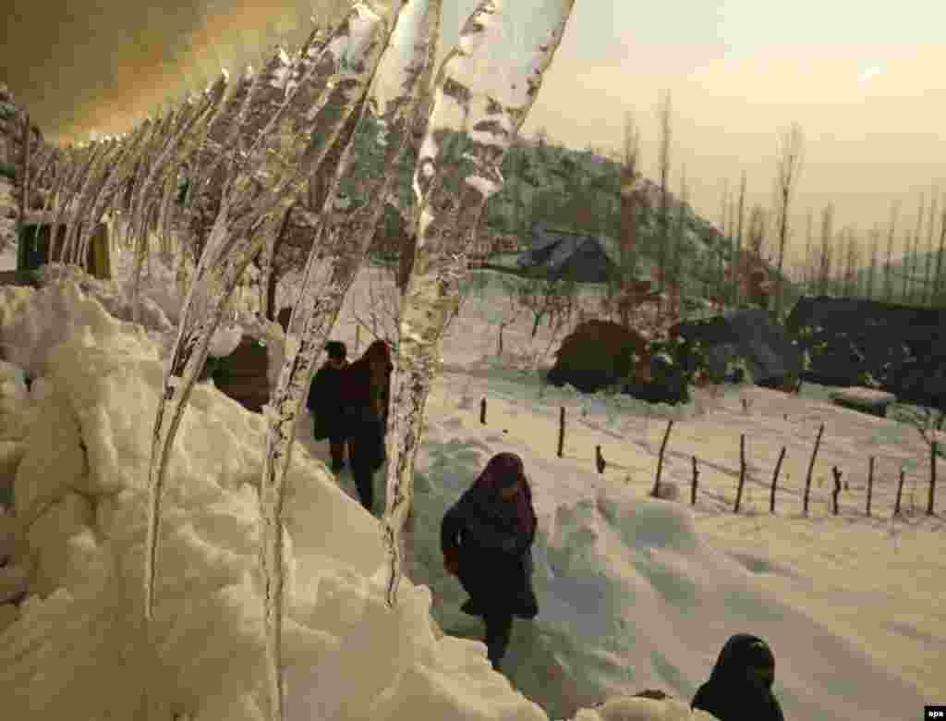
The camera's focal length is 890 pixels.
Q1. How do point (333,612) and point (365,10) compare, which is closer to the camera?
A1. point (365,10)

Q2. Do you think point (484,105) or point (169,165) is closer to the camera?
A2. point (484,105)

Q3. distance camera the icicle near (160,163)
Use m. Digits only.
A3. 2.77

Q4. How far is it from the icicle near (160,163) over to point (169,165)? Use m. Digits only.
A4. 0.04

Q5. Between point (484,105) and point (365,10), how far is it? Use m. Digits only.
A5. 0.41

